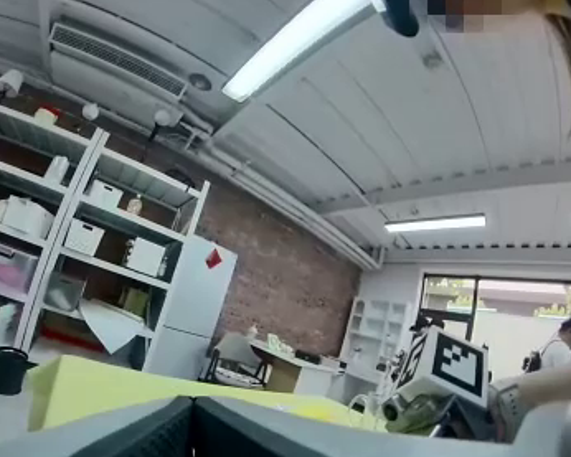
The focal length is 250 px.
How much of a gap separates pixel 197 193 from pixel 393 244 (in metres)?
3.85

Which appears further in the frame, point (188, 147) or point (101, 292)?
point (188, 147)

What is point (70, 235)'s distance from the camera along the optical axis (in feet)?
4.14

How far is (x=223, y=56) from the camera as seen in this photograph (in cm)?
192.5

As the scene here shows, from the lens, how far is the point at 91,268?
5.889ft

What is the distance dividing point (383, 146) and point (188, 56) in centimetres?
197.1

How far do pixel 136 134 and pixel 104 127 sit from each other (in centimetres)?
34.4

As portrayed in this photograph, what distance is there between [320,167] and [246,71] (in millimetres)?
1717

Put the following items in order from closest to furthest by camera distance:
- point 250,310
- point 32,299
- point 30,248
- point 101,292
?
point 32,299 → point 30,248 → point 101,292 → point 250,310

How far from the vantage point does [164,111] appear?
201.5 centimetres

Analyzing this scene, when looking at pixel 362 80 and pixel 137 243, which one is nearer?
pixel 137 243

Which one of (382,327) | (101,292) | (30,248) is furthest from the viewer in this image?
(382,327)

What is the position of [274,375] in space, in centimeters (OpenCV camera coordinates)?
(-2.6, 127.9, 201.0)

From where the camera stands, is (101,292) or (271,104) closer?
(101,292)

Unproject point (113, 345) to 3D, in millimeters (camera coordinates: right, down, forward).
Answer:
(-1141, 797, 1293)

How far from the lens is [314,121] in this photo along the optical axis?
2523mm

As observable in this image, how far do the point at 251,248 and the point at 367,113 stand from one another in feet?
6.52

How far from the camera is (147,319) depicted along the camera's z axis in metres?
1.86

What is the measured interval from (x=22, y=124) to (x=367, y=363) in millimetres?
5476

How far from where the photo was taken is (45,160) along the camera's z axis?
5.330 feet

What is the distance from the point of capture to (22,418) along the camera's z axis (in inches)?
23.35

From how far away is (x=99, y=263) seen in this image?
4.732 ft

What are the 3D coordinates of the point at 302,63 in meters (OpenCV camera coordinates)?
(0.187, -1.176, 1.759)
